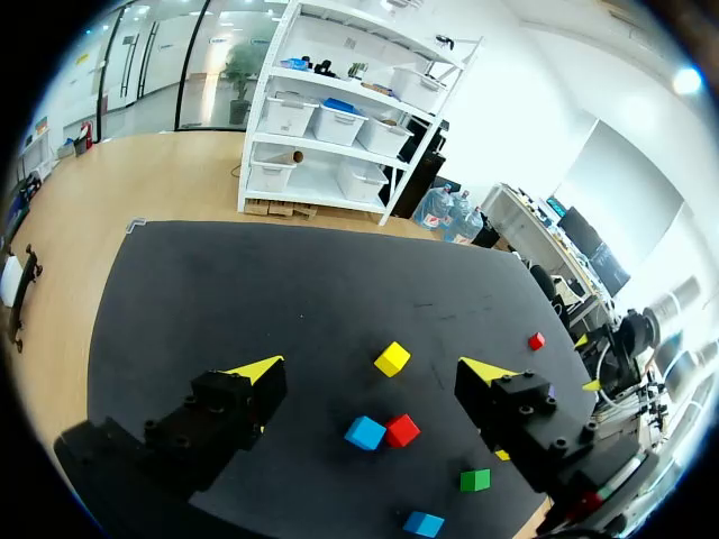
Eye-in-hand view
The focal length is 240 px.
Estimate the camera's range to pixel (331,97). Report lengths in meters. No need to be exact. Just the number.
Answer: 1.4
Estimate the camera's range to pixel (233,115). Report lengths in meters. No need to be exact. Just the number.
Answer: 2.1
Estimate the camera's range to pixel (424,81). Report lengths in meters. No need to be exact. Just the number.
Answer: 1.0
